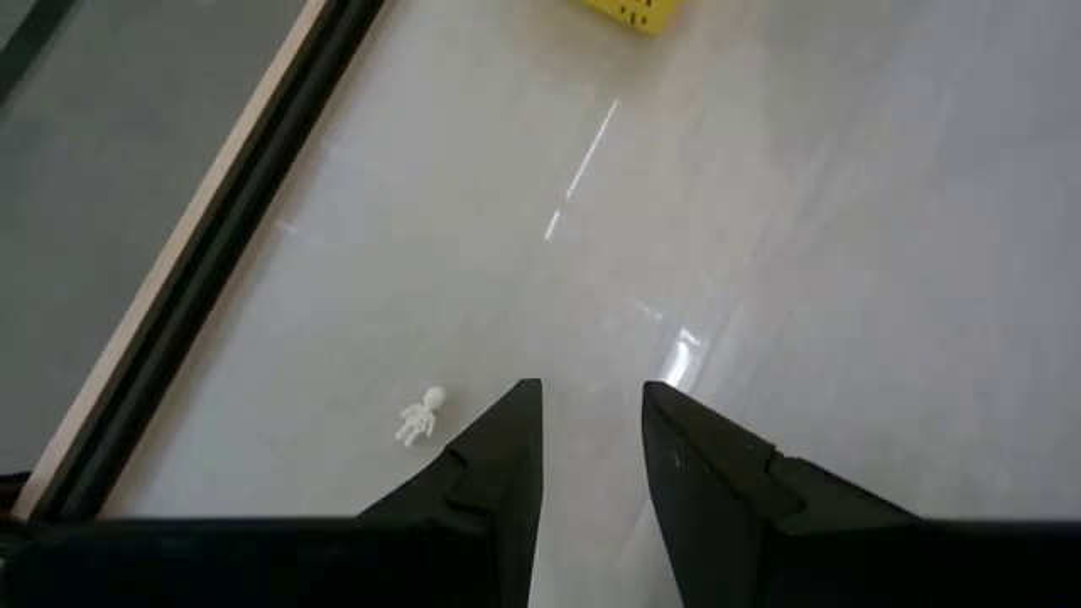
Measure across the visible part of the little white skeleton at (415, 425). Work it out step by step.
Physical size: about 3.1 cm
Edge pixels: (409, 445), (428, 391)
Size in pixels = sqrt((428 - 409)^2 + (445 - 391)^2) = 57 px
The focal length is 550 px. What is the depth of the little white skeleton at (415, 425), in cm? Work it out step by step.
Distance = focal length * physical size / size in pixels = 550 * 3.1 / 57 = 29.9 cm
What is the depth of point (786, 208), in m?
0.327
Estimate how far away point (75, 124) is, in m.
1.191
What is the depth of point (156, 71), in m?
1.205
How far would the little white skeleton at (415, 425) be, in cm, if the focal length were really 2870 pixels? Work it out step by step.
Distance = focal length * physical size / size in pixels = 2870 * 3.1 / 57 = 156.1 cm
